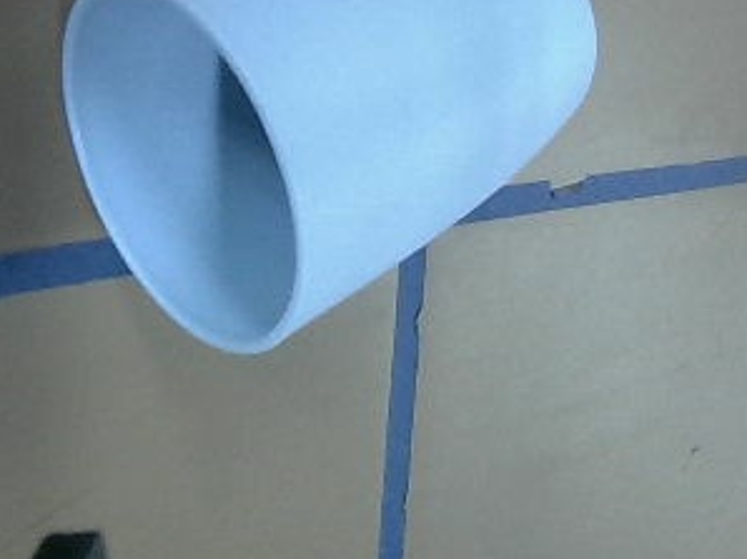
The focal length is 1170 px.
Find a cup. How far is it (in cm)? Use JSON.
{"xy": [294, 106], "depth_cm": 20.4}
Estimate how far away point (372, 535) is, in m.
0.352
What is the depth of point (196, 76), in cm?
25.5
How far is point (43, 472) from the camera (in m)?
0.276
